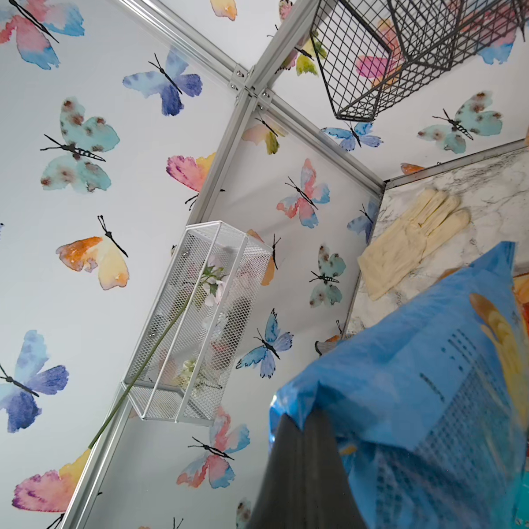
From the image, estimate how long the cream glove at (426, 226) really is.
about 239 millimeters
